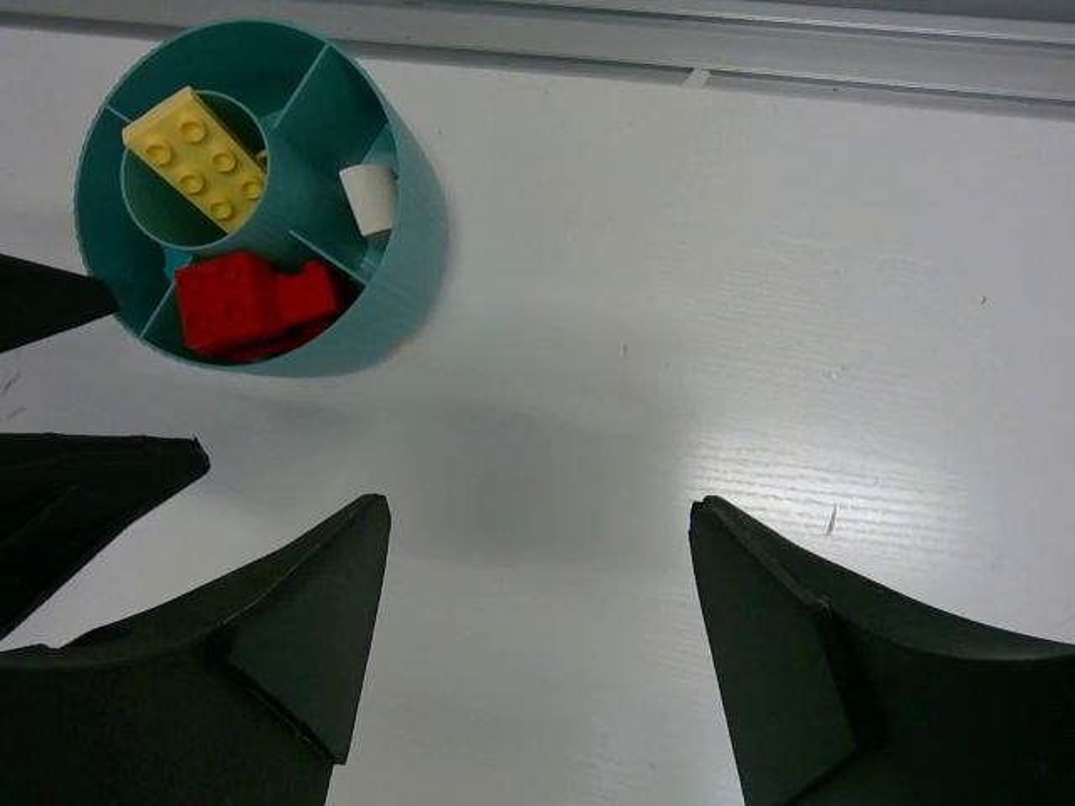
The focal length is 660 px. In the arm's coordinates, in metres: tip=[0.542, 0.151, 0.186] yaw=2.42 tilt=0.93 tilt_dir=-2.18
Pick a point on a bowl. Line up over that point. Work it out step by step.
Bowl: pixel (403, 277)
Spot straight below the gripper: (595, 478)
Gap right in the picture: about -0.079 m
Gap up in the picture: about 0.089 m
Picture right, in the arm's axes = (cos(yaw), sin(yaw)) = (cos(2.42), sin(2.42)) = (-0.751, 0.661)
Picture up, in the arm's axes = (-sin(yaw), cos(yaw)) = (-0.661, -0.751)
Move = gap right * picture right + gap up * picture up = -0.079 * (-0.751, 0.661) + 0.089 * (-0.661, -0.751) = (0.001, -0.119) m
New position = tip + move = (0.542, 0.151) + (0.001, -0.119) = (0.543, 0.032) m
Length of the move = sqrt(0.001^2 + (-0.119)^2) = 0.119 m
Lined up to begin with (within 0.02 m)? 0.119 >= 0.02, so no
